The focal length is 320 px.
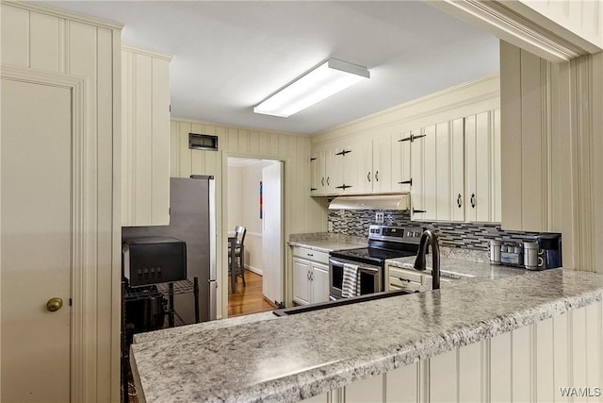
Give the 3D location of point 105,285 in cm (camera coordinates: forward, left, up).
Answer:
(165, 101, -44)

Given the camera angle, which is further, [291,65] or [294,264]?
[294,264]

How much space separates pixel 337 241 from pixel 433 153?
2038 millimetres

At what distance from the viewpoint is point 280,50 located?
2037 millimetres

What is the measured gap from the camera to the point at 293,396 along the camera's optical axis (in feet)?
1.52

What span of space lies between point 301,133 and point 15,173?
347 cm

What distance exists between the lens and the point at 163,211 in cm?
202

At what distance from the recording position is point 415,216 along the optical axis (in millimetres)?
3150

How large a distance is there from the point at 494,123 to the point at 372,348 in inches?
99.9

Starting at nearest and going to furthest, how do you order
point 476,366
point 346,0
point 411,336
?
1. point 411,336
2. point 476,366
3. point 346,0

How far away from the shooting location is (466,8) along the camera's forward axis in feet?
2.80

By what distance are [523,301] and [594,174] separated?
2.32 ft

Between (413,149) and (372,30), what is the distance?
1.61 m

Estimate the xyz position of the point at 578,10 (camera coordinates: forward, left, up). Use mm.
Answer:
(1035, -898, 618)

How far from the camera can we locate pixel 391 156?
3.44m

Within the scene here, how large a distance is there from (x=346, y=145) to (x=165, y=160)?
251cm

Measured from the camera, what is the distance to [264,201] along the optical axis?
197 inches

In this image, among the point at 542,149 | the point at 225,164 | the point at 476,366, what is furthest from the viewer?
the point at 225,164

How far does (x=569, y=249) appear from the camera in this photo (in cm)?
122

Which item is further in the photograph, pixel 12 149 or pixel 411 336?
pixel 12 149

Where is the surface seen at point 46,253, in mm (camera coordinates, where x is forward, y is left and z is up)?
(1530, 1224, -249)

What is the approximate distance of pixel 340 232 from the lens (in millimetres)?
4633

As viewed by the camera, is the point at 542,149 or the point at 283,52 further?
the point at 283,52
